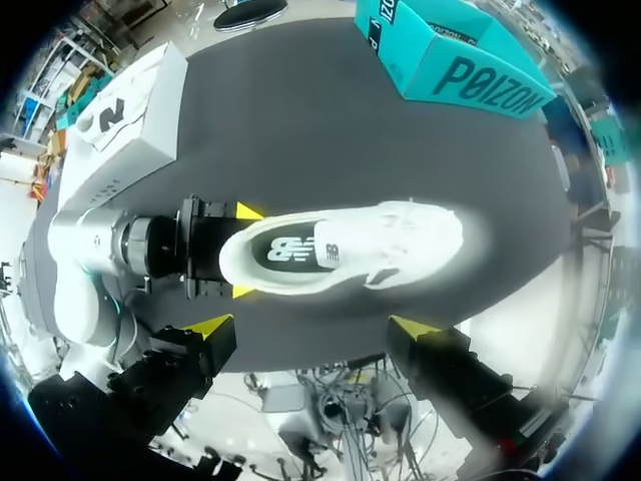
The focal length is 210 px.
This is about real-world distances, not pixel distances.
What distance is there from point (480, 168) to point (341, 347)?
38.5 centimetres

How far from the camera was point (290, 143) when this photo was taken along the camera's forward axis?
0.938 feet

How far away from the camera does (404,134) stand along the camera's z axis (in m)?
0.279

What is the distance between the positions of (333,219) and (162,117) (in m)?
0.334

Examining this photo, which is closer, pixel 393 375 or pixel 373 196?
pixel 373 196

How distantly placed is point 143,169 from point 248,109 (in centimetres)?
21.9

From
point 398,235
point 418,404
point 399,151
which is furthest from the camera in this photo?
point 418,404

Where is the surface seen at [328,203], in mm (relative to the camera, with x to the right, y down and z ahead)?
(19, -52, 284)

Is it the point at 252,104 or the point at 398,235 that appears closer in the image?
the point at 398,235

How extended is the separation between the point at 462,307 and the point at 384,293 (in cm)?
15.4

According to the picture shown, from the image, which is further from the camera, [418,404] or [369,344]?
[418,404]

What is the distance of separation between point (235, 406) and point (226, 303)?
137.7cm

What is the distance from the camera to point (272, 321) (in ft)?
0.941

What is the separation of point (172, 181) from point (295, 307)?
0.952ft

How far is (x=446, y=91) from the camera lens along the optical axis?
9.34 inches

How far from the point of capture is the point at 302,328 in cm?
28.5

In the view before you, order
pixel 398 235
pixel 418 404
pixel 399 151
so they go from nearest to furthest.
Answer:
pixel 398 235 → pixel 399 151 → pixel 418 404

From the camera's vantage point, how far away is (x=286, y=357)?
0.942 ft

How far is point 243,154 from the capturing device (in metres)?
0.288

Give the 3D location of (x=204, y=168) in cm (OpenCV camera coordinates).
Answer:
(-17.3, -11.7, 29.1)

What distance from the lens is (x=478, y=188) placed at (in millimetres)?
275

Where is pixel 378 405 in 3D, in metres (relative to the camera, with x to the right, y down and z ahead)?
(0.295, 0.747, 0.727)

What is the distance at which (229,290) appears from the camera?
9.68 inches
